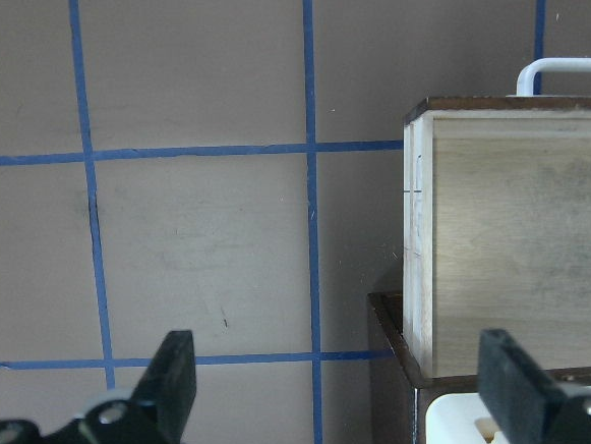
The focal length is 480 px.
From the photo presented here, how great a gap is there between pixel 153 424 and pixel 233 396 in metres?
0.473

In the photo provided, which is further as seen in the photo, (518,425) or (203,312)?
(203,312)

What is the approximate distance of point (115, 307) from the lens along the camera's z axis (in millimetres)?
536

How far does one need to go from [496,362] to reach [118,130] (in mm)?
469

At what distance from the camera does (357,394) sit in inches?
21.64

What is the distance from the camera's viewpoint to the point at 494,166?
1.300 ft

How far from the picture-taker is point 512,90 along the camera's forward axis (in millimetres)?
496

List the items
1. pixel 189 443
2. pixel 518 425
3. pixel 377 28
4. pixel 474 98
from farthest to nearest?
pixel 189 443, pixel 377 28, pixel 474 98, pixel 518 425

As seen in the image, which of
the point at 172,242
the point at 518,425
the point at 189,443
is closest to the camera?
the point at 518,425

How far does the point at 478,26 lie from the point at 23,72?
0.475 metres

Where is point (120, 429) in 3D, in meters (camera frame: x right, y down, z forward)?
(-0.034, 0.041, 0.094)

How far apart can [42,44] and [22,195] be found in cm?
16.0

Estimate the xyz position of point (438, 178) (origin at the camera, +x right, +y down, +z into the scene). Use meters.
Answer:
(0.120, -0.036, 0.398)

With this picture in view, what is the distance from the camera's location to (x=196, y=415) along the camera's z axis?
1.822 feet

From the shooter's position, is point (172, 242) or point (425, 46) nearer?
point (425, 46)

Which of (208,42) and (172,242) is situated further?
(172,242)

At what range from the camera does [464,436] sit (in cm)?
27.9

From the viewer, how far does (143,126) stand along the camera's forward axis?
505 millimetres

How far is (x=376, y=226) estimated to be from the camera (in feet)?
1.704

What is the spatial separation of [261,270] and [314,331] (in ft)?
0.303

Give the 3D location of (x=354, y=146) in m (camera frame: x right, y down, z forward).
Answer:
(0.063, -0.081, 0.506)

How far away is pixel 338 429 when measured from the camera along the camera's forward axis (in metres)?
0.556

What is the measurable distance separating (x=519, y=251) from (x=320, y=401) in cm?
28.7
